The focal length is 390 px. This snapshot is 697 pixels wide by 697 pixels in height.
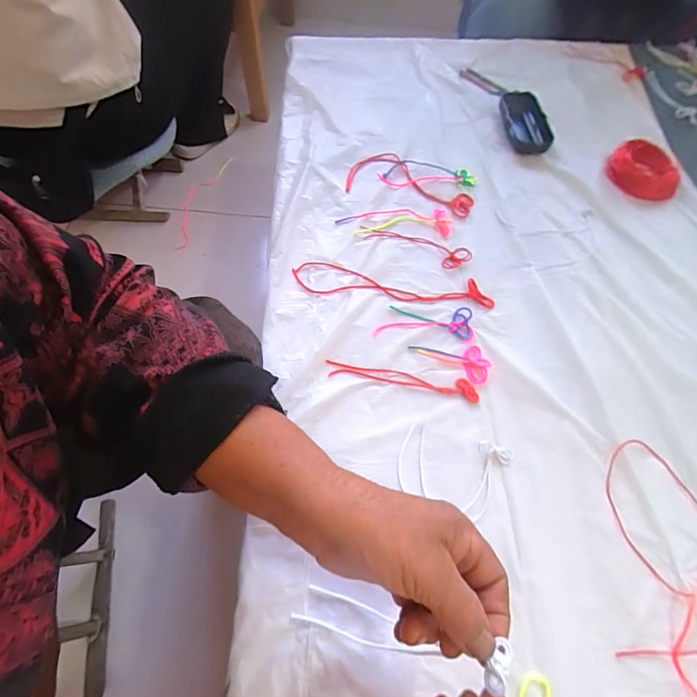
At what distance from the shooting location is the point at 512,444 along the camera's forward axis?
362 mm

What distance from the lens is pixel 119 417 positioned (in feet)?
0.789

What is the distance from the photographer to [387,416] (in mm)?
371

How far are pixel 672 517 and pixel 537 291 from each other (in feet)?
0.796

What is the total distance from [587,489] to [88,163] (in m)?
0.998

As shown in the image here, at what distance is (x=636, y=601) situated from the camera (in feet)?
1.018

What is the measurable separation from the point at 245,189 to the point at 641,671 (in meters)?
1.170

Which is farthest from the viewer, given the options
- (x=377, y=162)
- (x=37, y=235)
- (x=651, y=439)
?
(x=377, y=162)

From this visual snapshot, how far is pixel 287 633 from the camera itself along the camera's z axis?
29.2 cm

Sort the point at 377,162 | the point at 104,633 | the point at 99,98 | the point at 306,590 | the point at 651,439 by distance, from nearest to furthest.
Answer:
1. the point at 306,590
2. the point at 651,439
3. the point at 377,162
4. the point at 104,633
5. the point at 99,98

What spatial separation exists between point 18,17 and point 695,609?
107.5cm

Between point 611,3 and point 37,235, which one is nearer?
point 37,235

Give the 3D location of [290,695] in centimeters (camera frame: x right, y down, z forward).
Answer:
(-4.0, 24.3, 27.7)

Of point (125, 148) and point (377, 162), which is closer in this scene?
point (377, 162)

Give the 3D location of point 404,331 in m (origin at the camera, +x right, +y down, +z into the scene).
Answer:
(0.059, -0.018, 0.415)

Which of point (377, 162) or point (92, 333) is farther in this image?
point (377, 162)

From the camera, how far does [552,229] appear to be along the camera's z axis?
1.585 ft

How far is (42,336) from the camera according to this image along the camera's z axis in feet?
0.688

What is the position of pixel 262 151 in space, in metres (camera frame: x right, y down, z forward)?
(-0.250, -0.571, 1.146)

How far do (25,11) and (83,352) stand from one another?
0.695 m

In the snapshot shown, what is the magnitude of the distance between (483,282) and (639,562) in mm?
293

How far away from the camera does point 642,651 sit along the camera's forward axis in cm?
29.6

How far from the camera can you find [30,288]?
20.5 centimetres
